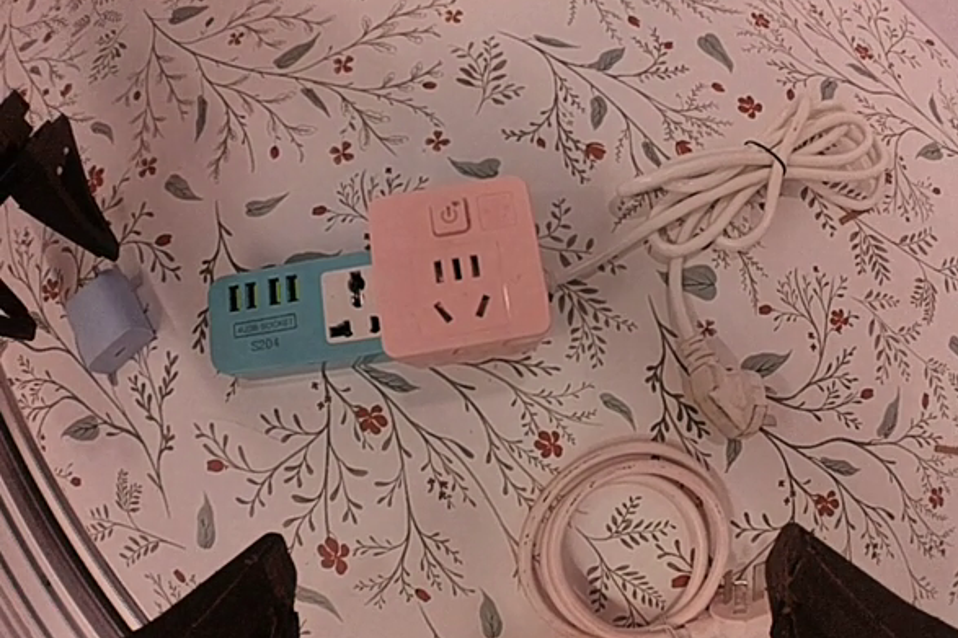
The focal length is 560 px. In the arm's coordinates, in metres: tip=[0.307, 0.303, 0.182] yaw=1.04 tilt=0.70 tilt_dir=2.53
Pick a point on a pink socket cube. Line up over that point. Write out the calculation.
Pink socket cube: at (454, 270)
Going straight down, the gripper lands at: (507, 483)
Gap right in the picture ≈ -0.019 m
Gap up in the picture ≈ 0.080 m
Picture right, in the arm's axes = (cos(yaw), sin(yaw)) = (cos(1.04), sin(1.04)) = (0.506, 0.862)
Picture up, in the arm's axes = (-sin(yaw), cos(yaw)) = (-0.862, 0.506)
Move = gap right * picture right + gap up * picture up = -0.019 * (0.506, 0.862) + 0.080 * (-0.862, 0.506) = (-0.079, 0.024) m
Target = tip + move = (0.307, 0.303) + (-0.079, 0.024) = (0.228, 0.327) m
Distance to move = sqrt((-0.079)^2 + 0.024^2) = 0.083 m
Lined up already (within 0.02 m)? 0.083 >= 0.02, so no
